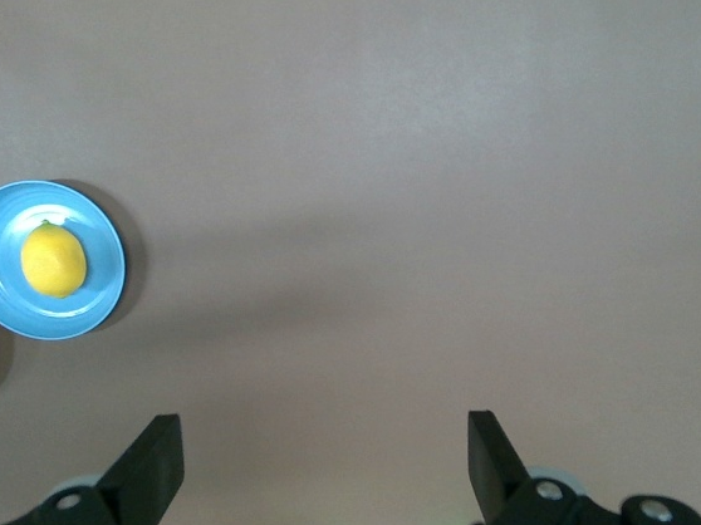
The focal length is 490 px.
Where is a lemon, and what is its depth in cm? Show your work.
Pixel: (53, 260)
Edge pixels: (27, 236), (78, 286)
Span in pixels = sqrt((78 - 27)**2 + (286 - 236)**2) = 71 px
Real span ~ 7.7 cm
Distance from the camera = focal length * real span / span in pixels = 490 * 7.7 / 71 = 53.1 cm
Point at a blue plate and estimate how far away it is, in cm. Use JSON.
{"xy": [98, 303], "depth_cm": 59.7}
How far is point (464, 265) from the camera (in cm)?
60.2
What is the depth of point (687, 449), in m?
0.646
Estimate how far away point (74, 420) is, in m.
0.640
